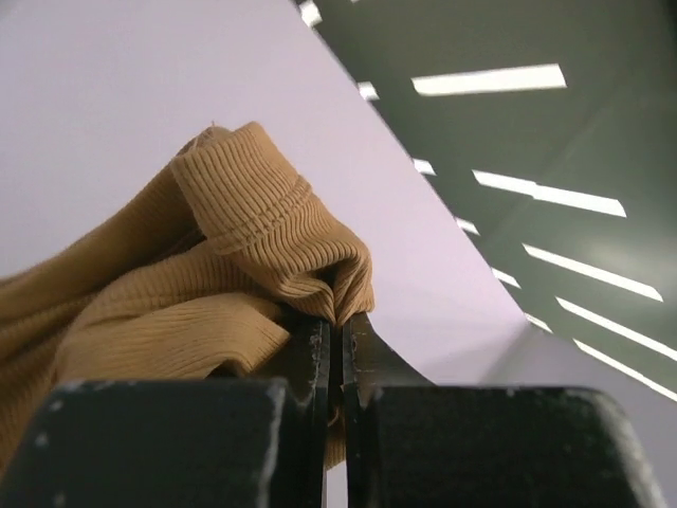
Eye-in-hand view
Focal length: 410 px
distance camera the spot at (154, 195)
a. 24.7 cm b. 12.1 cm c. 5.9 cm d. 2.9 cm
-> b.
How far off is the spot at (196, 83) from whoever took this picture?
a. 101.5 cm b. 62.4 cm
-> b.
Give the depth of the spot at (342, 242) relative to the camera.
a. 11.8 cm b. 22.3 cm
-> a.
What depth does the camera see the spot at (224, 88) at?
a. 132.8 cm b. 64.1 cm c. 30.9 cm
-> b.
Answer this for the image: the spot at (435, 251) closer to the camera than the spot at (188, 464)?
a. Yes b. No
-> b.
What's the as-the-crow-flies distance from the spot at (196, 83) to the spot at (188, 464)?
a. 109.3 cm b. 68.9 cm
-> b.
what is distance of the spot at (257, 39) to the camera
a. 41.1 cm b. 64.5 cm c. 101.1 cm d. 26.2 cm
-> b.
